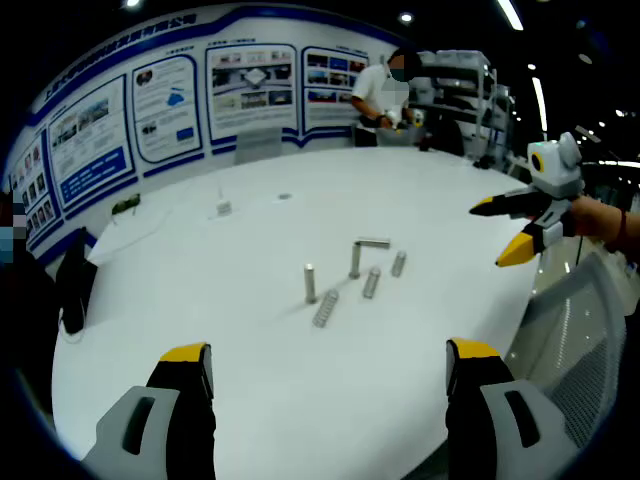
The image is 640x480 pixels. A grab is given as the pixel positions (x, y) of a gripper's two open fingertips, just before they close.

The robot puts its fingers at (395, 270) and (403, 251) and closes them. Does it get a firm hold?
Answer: No

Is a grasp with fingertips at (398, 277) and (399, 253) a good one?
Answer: No

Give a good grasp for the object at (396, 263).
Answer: [[388, 261], [409, 267]]

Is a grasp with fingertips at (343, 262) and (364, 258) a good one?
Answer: Yes

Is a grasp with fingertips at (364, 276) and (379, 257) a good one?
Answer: No

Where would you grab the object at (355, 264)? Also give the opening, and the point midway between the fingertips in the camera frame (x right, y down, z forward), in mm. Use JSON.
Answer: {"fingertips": [[344, 266], [365, 257]], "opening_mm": 39, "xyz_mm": [43, 24, 299]}

